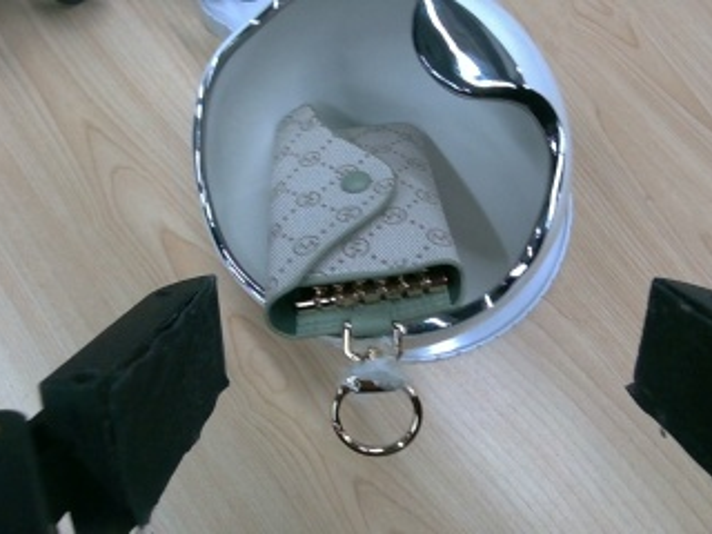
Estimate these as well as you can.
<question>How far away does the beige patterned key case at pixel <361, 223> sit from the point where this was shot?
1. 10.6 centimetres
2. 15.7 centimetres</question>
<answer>2</answer>
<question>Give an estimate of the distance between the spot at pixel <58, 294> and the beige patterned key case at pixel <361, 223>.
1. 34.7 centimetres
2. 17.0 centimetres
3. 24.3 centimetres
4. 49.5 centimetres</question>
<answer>2</answer>
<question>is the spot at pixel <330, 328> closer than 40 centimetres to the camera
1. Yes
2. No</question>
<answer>1</answer>
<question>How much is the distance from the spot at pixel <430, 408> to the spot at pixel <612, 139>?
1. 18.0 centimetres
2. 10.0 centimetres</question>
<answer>1</answer>
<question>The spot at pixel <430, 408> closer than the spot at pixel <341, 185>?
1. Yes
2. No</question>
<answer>2</answer>
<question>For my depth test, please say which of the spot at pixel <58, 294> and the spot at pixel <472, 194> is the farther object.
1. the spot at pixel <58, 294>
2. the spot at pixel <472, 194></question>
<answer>1</answer>
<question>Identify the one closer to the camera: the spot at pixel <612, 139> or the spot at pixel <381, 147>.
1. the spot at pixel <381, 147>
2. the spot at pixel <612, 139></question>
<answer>1</answer>
